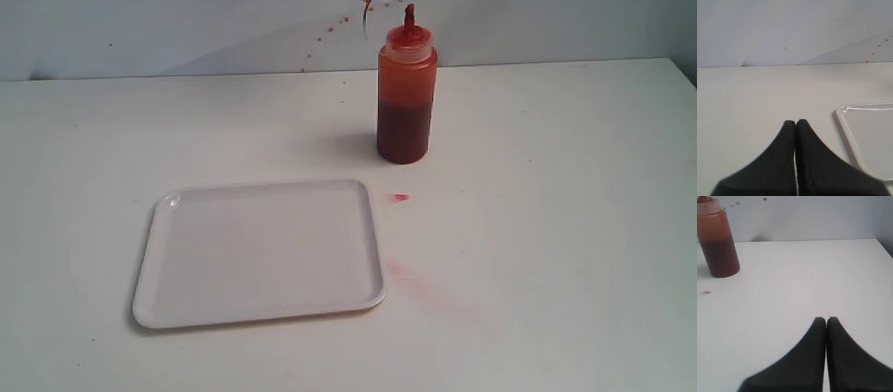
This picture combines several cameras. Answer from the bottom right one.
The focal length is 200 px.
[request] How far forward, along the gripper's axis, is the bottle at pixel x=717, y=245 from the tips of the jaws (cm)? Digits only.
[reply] 36.4
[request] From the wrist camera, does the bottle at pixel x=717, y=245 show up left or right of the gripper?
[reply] left
